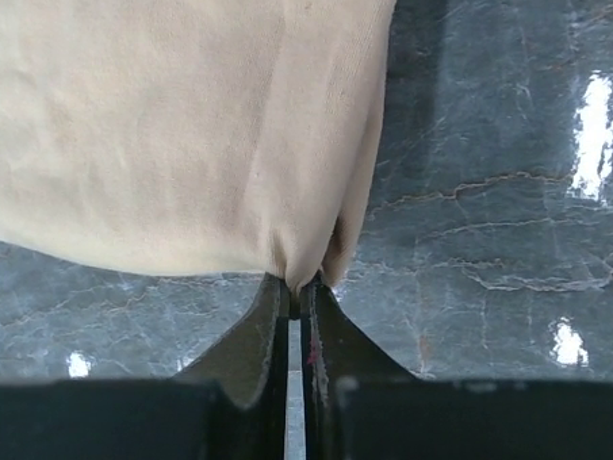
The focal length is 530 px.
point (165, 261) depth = 17.9 centimetres.
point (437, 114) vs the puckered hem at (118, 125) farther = The puckered hem at (118, 125).
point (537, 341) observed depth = 15.9 centimetres.
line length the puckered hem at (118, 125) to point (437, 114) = 10.1 centimetres.
